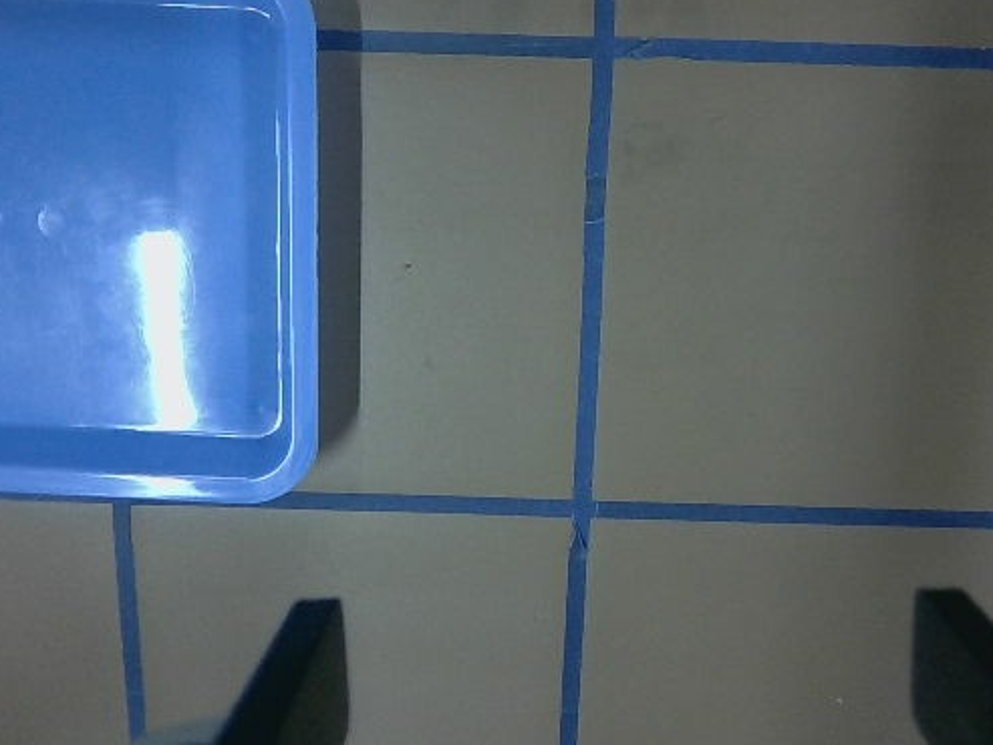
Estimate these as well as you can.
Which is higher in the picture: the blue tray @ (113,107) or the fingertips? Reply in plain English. In the picture, the blue tray @ (113,107) appears higher than the fingertips.
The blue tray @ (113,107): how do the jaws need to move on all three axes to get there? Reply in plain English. You'd move 22.6 centimeters to the left, 10.7 centimeters up and 30.6 centimeters forward.
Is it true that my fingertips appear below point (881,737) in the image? No.
